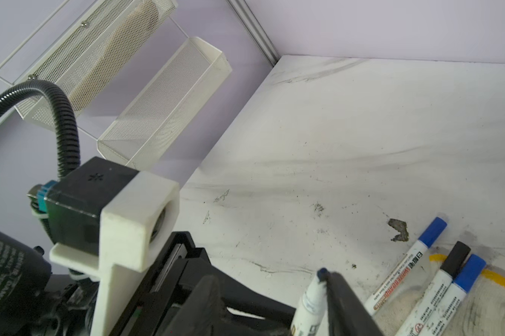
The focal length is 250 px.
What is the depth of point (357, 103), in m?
0.486
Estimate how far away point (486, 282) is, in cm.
24.6
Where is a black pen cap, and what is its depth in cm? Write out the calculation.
Location: (455, 259)
Opposite edges: (447, 272), (465, 244)
Size in pixels = sqrt((465 - 447)^2 + (272 - 244)^2) = 33 px
True size ≈ 3.3 cm
Distance = focal length * true size / size in pixels = 250 * 3.3 / 33 = 25.0 cm
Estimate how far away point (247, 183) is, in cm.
55.1
